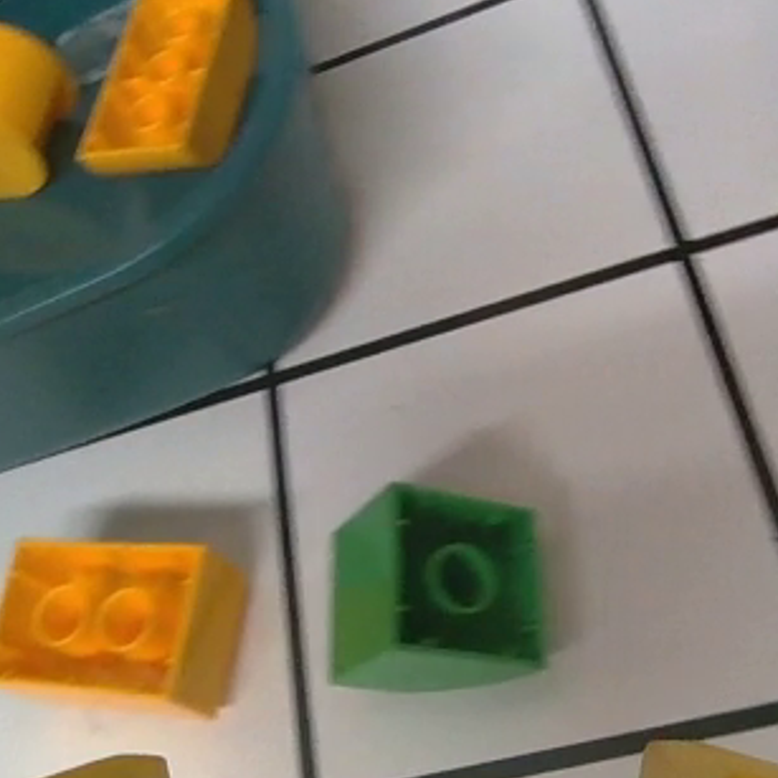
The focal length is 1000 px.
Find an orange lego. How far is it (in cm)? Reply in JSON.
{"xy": [95, 617], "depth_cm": 20.8}
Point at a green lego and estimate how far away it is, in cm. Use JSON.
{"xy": [439, 589], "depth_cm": 18.0}
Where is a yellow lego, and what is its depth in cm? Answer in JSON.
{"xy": [186, 57], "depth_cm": 27.2}
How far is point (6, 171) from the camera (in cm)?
28.7
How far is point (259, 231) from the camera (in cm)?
20.3
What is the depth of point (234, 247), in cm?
19.9
